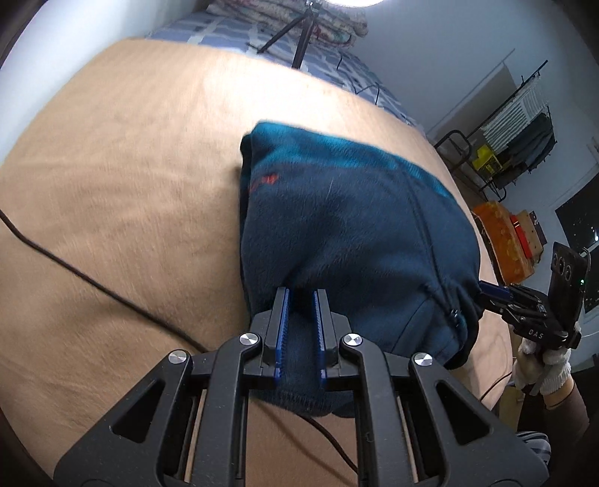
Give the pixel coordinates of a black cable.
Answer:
(95,283)

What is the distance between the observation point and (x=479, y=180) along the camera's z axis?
251.6 centimetres

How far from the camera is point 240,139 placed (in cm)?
24.2

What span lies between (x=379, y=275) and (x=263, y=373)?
0.097 meters

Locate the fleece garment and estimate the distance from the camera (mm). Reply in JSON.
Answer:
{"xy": [348, 232], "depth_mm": 141}

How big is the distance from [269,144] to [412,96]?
2368 mm

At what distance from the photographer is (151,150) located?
0.591ft

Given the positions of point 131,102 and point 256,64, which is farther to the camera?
point 256,64

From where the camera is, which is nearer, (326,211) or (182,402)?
(182,402)

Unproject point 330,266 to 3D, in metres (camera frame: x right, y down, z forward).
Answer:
(0.017, 0.015, 0.130)

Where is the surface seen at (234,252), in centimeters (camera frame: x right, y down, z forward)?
(-5.1, 0.9, 17.7)

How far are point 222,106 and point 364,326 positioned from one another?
11.59 inches

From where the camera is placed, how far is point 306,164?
16.6cm

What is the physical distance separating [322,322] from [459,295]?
0.156 m

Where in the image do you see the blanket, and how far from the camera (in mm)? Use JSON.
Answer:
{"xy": [122, 157], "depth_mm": 160}

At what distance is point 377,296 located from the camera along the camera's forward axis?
13.7 cm

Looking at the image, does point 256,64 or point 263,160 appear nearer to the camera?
point 263,160

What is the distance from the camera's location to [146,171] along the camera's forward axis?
17.0 centimetres

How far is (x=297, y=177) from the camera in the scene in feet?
0.513

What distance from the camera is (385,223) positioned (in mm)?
155
